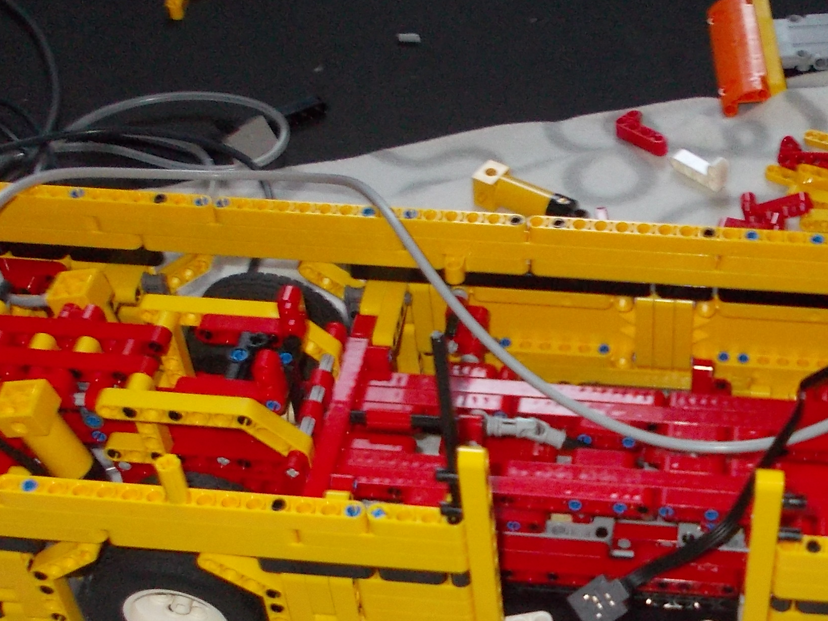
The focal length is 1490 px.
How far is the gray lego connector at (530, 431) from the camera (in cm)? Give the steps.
Edge pixels: (484, 421), (567, 438)
True size ≈ 3.1 cm
Size in the image = √((567 − 484)² + (438 − 421)²) = 85 px
Depth = focal length × true size / size in the image = 1490 × 3.1 / 85 = 54.3 cm
